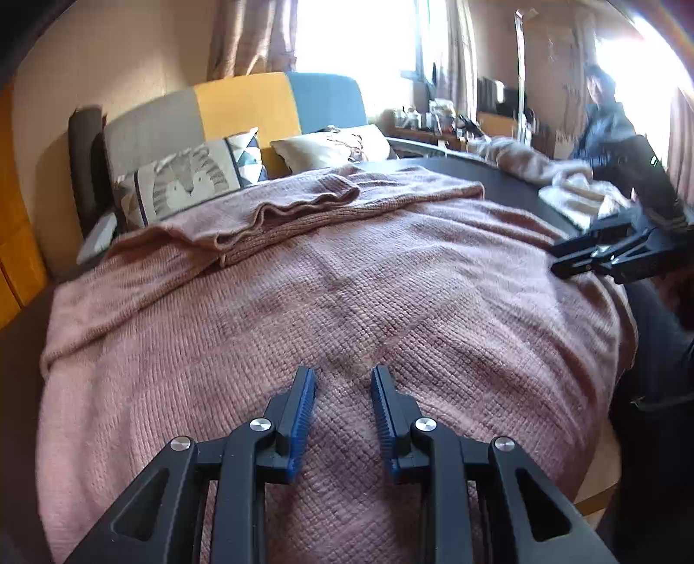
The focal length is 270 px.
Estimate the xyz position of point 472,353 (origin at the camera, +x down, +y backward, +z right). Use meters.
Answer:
(0.026, -0.122, 0.067)

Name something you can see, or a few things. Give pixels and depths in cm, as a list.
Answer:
- pink knit sweater (330, 295): 16.6 cm

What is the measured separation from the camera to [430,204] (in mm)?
288

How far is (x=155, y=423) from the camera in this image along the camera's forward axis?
100 mm

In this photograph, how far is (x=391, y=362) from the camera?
12.6cm

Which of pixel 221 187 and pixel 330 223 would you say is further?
pixel 221 187

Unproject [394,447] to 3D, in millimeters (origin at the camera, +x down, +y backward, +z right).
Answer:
(44, -71, 16)

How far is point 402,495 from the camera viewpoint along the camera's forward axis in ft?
0.261

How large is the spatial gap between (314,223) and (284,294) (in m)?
0.094

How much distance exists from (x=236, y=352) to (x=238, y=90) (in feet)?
3.487

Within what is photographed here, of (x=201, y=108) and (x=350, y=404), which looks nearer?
(x=350, y=404)

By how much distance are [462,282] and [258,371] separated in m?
0.141

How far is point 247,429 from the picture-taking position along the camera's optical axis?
0.243 feet

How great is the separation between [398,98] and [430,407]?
187.1cm

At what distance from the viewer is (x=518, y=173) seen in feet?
1.712

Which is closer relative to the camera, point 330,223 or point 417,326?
point 417,326

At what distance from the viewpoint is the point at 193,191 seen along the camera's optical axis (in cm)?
67.2

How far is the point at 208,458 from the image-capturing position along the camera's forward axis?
0.063 metres
